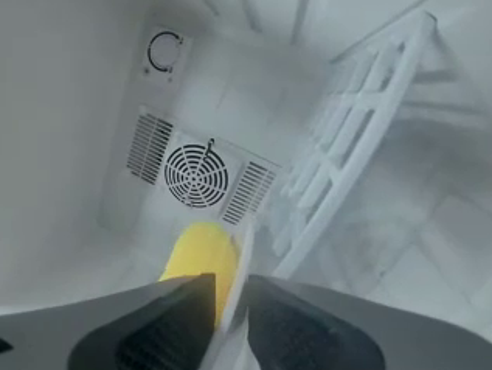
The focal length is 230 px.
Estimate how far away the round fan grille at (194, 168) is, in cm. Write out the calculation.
Actual span: about 7.7 cm
Endpoints: (192, 146), (200, 207)
Apparent span = sqrt((200 - 192)^2 + (207 - 146)^2) = 62 px
Distance from the camera = focal length * actual span / apparent span = 230 * 7.7 / 62 = 28.6 cm
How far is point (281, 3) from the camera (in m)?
0.12
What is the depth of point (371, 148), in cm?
7.7
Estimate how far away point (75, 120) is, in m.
0.22
